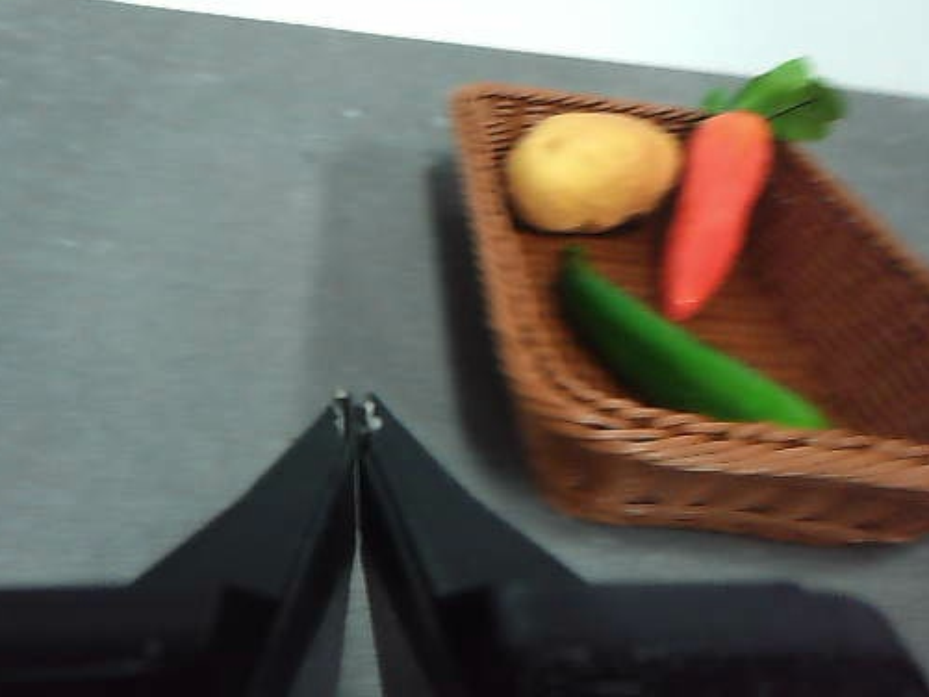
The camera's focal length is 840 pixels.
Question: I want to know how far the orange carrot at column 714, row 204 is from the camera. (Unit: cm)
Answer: 41.0

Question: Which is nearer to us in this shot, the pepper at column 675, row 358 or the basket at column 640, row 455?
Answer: basket

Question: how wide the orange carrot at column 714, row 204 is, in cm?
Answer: 3.7

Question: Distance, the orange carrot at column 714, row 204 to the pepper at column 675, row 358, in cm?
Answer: 12.8

